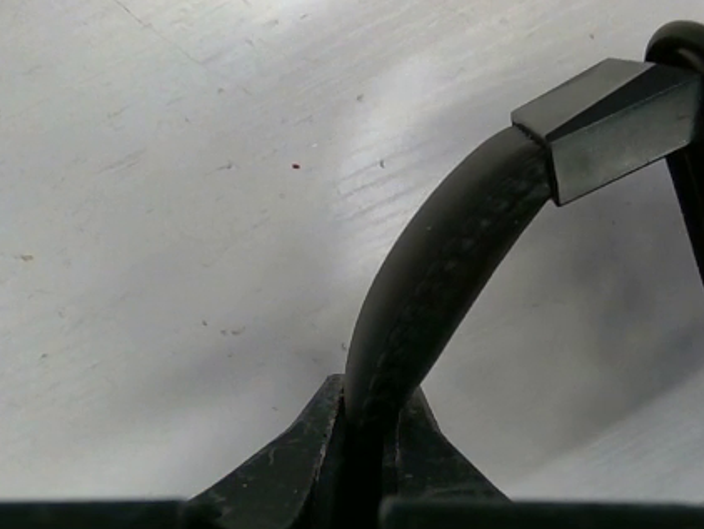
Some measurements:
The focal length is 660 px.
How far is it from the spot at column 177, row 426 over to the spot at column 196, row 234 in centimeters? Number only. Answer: 6.1
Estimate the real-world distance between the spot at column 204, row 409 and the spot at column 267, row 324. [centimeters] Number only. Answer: 3.4
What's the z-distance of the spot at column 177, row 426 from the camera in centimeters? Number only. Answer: 19.9
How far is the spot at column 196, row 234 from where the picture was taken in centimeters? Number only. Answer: 18.0
